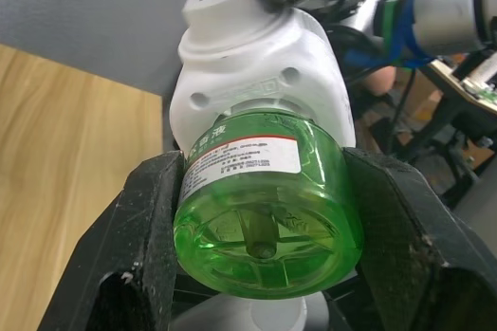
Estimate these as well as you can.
will need to grip the green liquid bottle at pixel (262, 211), how wide is it 37 mm
